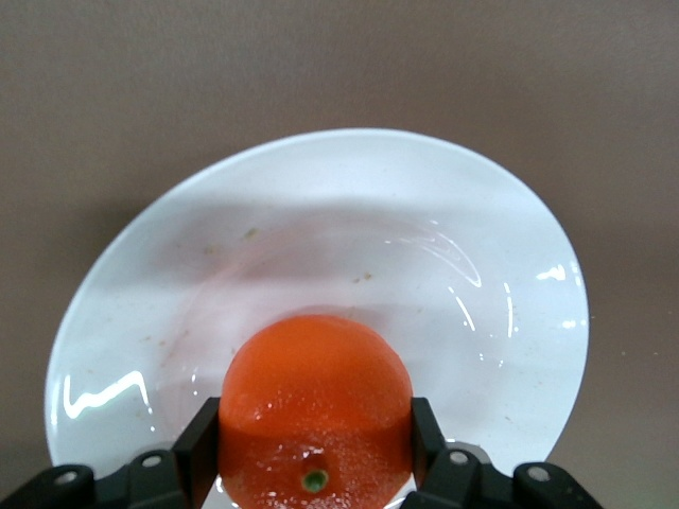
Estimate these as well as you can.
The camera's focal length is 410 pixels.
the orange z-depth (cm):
12.6
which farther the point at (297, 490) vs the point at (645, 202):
point at (645, 202)
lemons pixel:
Can't see any lemons.
